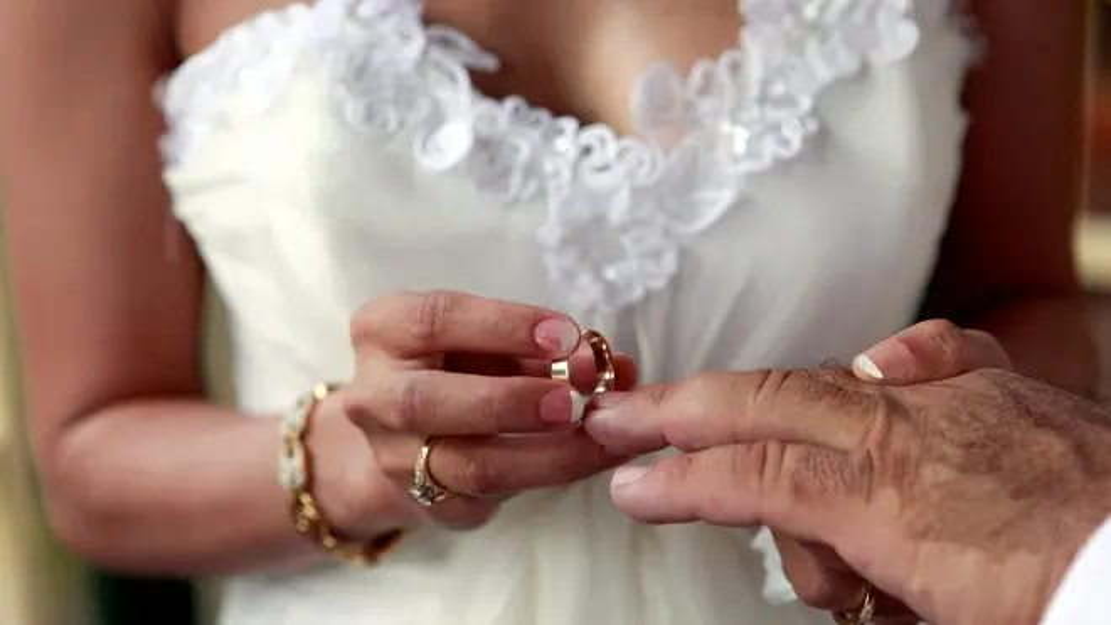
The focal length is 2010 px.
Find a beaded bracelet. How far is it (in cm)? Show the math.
Pixel: (303, 494)
Edges: (287, 415), (350, 563)
Size in the image = sqrt((350 - 287)**2 + (563 - 415)**2) = 161 px
Actual size ~ 5.2 cm
Depth = focal length * actual size / size in the image = 2010 * 5.2 / 161 = 64.9 cm
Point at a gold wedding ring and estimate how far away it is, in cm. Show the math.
Pixel: (600, 364)
Edges: (551, 369), (611, 361)
Size in the image = sqrt((611 - 551)**2 + (369 - 361)**2) = 61 px
Actual size ~ 1.7 cm
Depth = focal length * actual size / size in the image = 2010 * 1.7 / 61 = 56.0 cm
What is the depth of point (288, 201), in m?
0.647
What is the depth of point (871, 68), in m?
0.662
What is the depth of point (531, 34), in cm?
66.9
